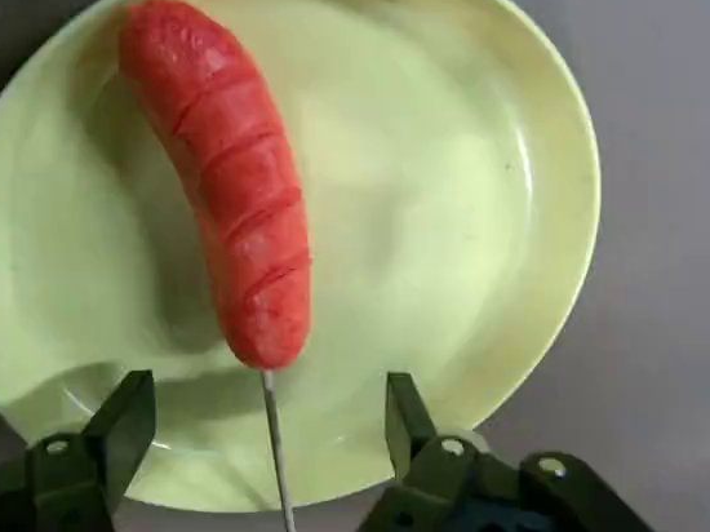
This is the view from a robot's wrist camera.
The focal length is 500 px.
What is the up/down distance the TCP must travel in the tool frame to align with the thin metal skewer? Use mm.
Should be 19 mm down.
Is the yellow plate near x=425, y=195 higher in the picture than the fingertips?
Yes.
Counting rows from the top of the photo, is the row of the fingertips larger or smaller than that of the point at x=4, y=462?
The row number is smaller for the fingertips.
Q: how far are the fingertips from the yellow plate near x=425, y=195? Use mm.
Estimated at 78 mm.
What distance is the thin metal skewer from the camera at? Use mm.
Looks like 162 mm.
